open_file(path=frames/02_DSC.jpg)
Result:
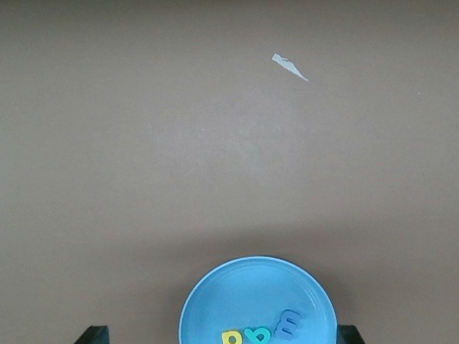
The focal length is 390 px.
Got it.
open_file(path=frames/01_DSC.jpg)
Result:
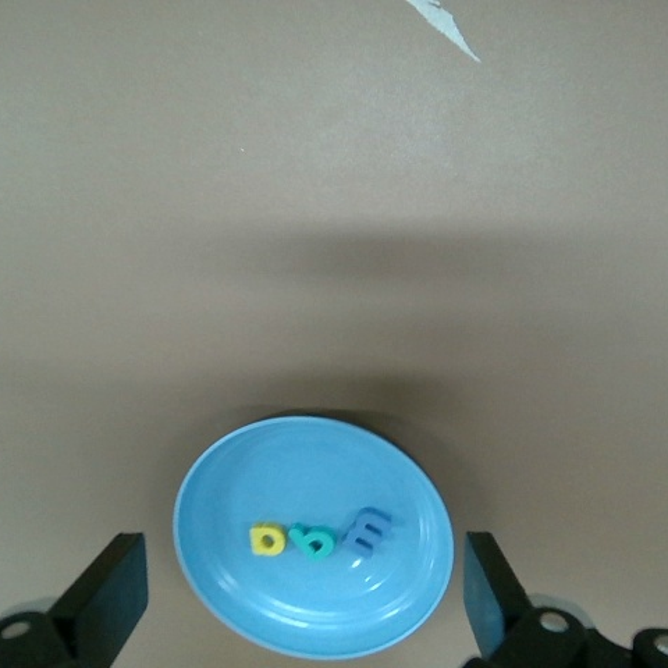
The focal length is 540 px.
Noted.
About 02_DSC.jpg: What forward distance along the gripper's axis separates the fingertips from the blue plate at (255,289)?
32.2cm.
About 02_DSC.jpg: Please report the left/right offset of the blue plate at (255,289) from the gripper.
Right 1.9cm.
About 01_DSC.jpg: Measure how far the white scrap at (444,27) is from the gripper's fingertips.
27.8cm.
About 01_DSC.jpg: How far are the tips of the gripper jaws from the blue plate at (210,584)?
28.1cm.
